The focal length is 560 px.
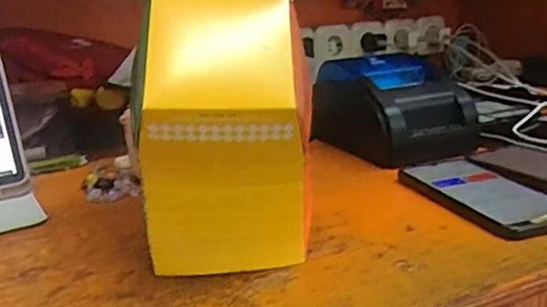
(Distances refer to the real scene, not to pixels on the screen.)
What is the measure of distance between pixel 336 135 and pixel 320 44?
1.699 ft

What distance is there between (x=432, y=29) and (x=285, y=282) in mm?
1034

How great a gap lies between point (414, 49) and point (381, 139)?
2.154ft

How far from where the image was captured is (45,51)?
2.735 ft

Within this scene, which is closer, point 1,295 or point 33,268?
point 1,295

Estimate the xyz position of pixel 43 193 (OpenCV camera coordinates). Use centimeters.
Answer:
(-24.8, 4.3, 60.2)

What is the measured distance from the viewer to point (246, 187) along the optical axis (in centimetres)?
37.4

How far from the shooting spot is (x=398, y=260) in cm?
39.3

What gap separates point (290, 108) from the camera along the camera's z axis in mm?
327

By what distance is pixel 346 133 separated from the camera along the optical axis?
68.9 centimetres

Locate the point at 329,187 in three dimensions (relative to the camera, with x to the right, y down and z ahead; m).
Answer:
(0.057, 0.035, 0.568)

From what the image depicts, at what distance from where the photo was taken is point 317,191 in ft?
1.80

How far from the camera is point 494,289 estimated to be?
347 millimetres

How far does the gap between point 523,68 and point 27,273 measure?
3.304ft

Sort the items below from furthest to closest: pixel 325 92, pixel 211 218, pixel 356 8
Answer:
pixel 356 8 → pixel 325 92 → pixel 211 218

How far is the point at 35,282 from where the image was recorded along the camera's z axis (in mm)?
402

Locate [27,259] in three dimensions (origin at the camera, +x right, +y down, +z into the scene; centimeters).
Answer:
(-19.5, 8.4, 44.2)

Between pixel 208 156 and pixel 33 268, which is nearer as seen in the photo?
pixel 208 156

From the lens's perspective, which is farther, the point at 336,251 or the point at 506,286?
the point at 336,251

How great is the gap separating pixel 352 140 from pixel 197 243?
1.098ft

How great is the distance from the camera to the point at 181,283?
0.38 metres

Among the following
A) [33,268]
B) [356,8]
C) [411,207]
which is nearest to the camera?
[33,268]

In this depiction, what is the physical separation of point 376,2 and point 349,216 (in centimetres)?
92.3
